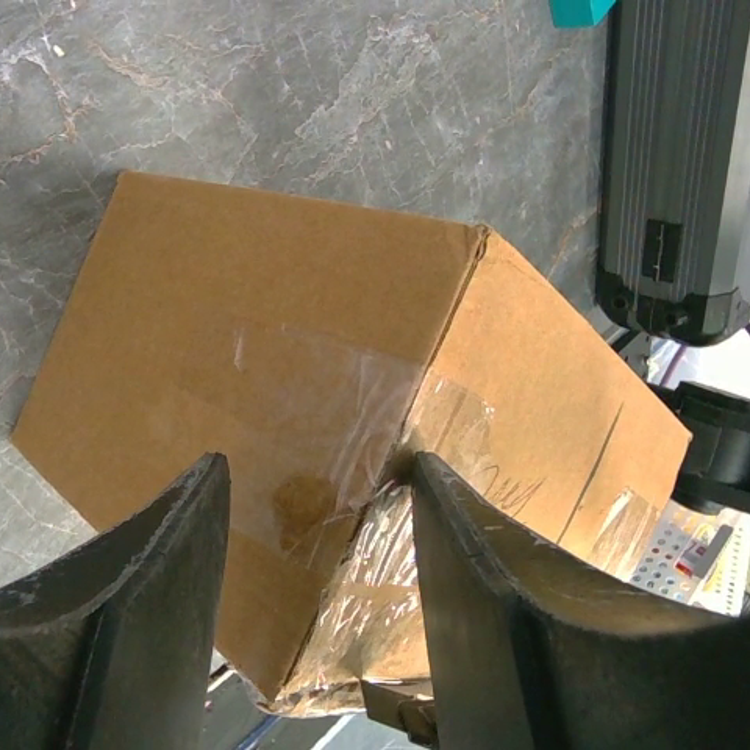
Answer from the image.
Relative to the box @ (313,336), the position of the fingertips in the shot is lower.
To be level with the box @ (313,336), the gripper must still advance 2.9 cm.
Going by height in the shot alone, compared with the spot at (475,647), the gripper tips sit higher.
